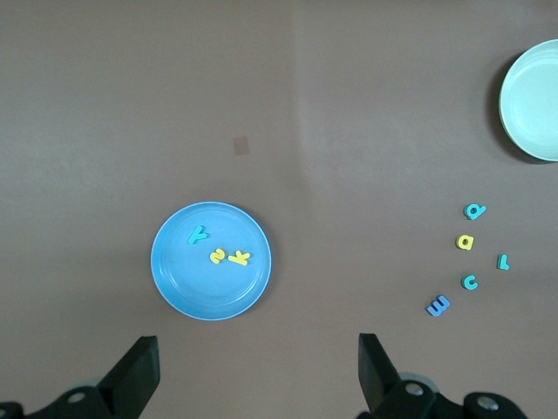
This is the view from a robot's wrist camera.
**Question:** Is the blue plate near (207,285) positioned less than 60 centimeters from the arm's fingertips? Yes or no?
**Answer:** yes

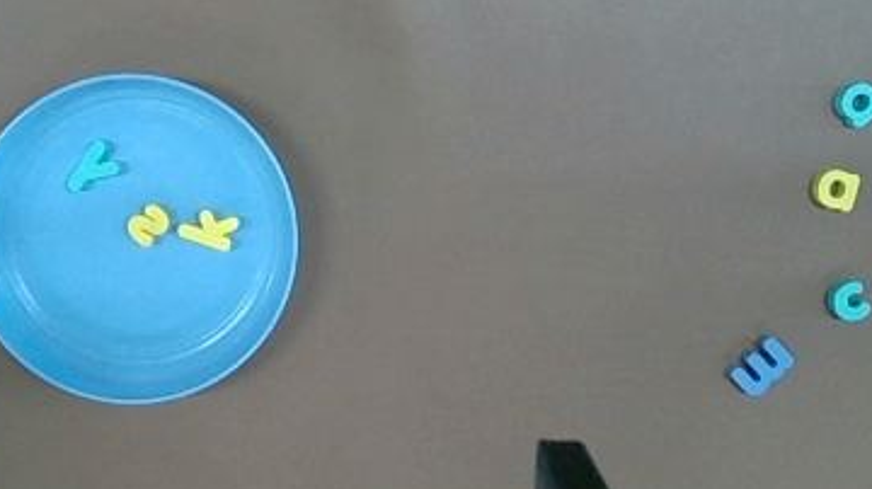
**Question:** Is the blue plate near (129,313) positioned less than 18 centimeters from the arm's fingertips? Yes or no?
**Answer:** no

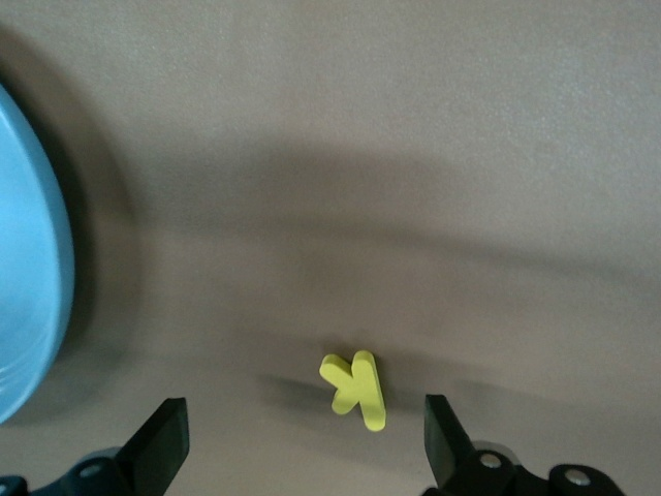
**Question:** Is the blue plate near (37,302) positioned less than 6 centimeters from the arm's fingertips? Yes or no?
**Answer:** no

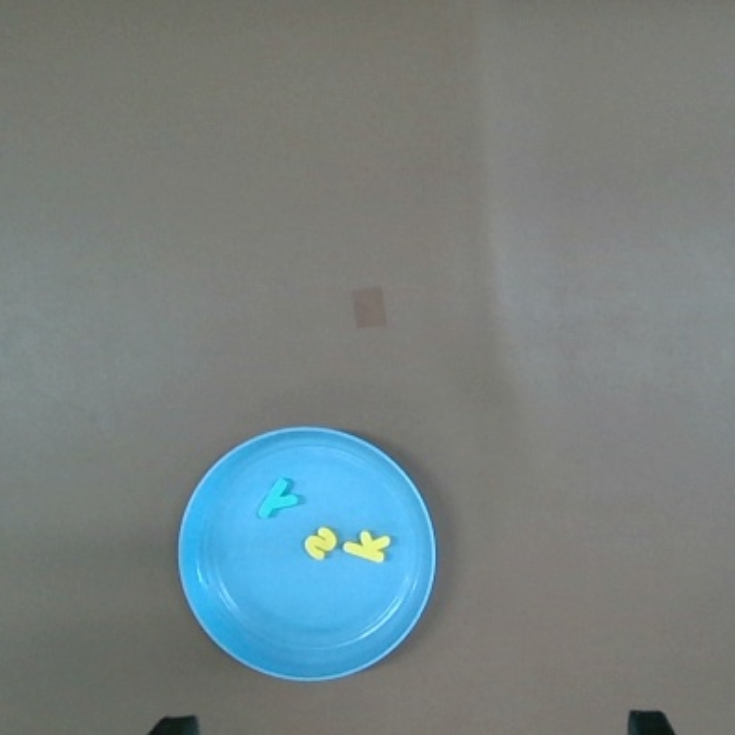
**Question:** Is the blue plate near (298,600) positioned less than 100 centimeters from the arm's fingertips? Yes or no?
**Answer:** yes

